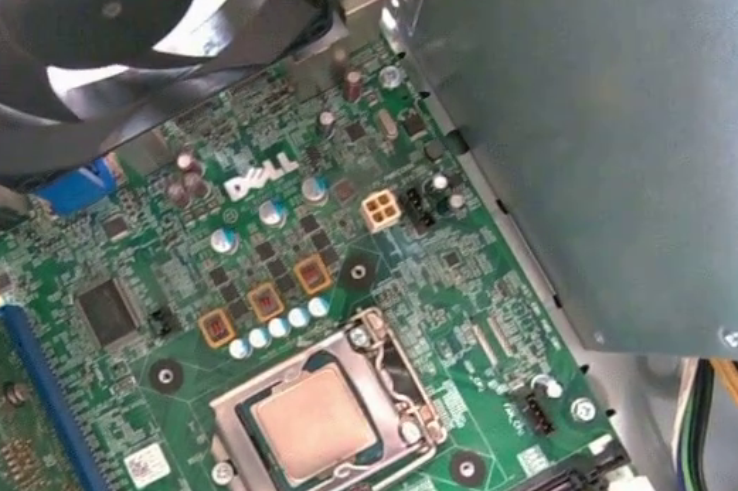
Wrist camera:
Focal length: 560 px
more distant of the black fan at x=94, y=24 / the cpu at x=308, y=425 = The cpu
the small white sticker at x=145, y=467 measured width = 1.4 cm
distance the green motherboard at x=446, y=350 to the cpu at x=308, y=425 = 5.3 cm
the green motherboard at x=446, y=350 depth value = 19.1 cm
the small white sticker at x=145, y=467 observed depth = 19.1 cm
